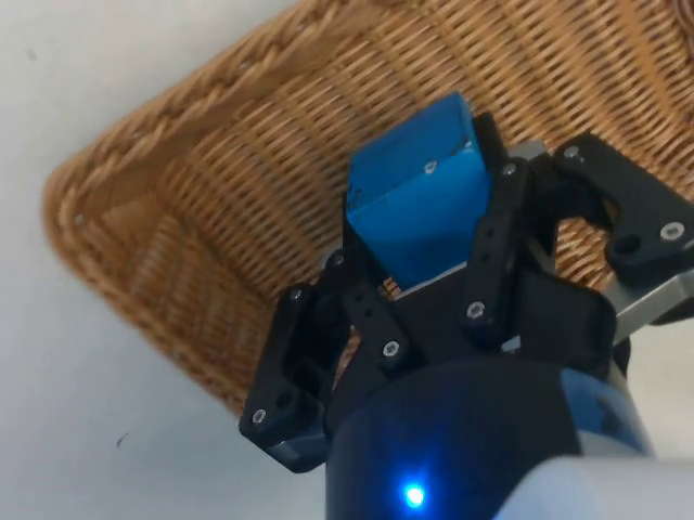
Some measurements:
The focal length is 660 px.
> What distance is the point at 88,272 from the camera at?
about 27.5 centimeters
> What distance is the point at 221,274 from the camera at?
about 33.9 centimeters
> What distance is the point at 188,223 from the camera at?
about 32.7 centimeters
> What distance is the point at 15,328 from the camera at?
about 37.2 centimeters
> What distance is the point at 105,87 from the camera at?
about 29.9 centimeters
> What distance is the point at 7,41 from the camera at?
about 28.4 centimeters
